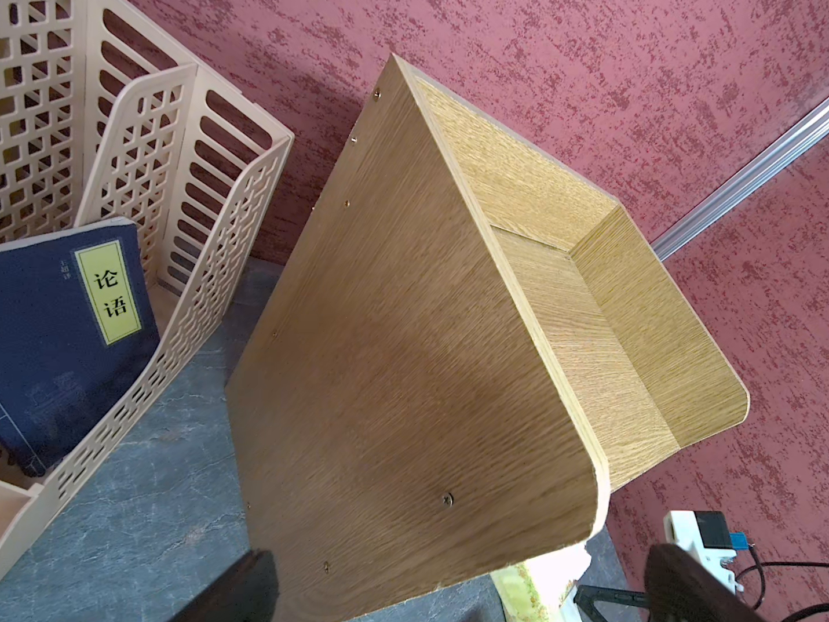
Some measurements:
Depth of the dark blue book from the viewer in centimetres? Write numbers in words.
Twenty-nine centimetres
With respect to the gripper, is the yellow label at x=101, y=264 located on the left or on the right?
Left
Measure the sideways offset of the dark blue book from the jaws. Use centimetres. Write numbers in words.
Thirty-two centimetres to the left
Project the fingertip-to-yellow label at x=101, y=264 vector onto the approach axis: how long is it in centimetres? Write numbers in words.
Twenty-four centimetres
